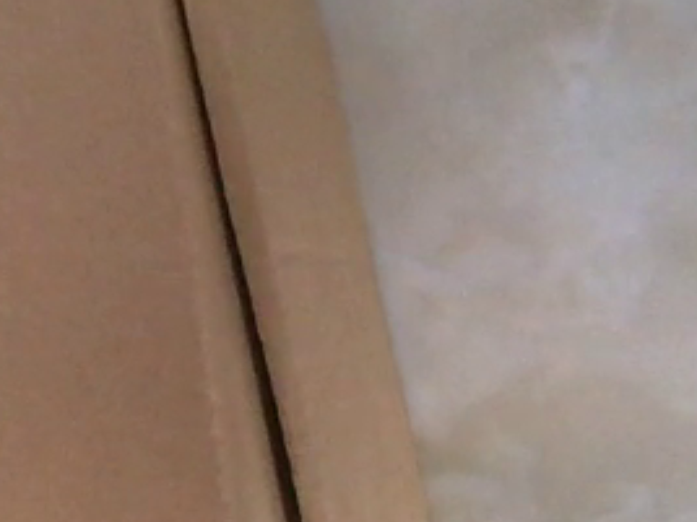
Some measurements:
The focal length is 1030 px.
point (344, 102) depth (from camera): 0.19 meters.
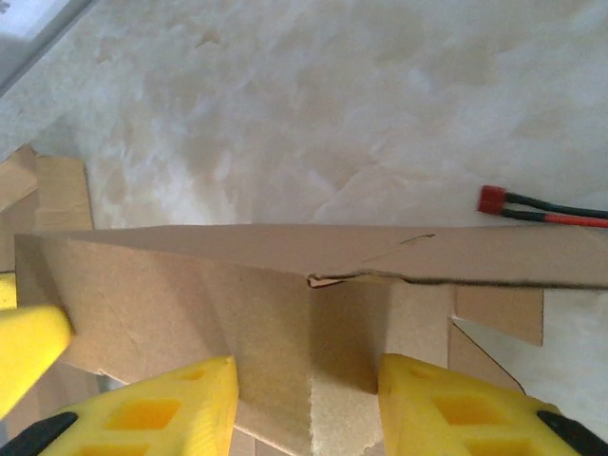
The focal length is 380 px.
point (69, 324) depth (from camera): 0.14 meters.
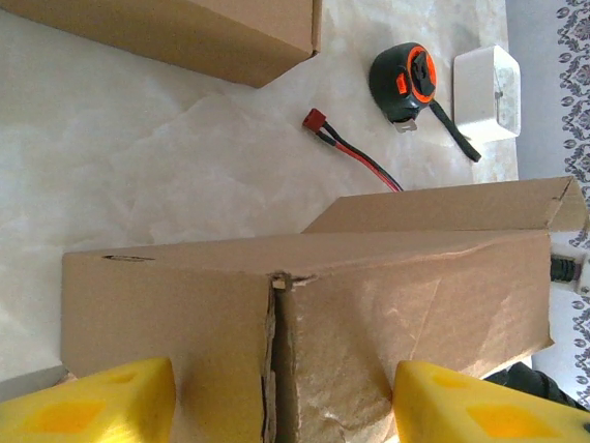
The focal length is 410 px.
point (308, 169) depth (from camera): 0.29 meters.
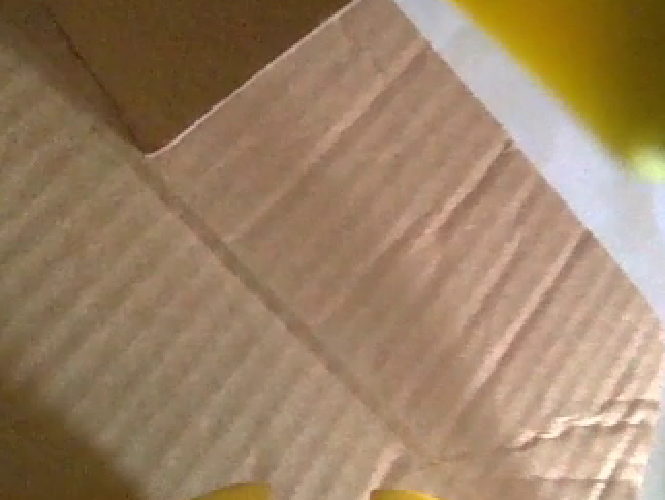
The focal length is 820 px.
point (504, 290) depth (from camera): 0.13 meters.
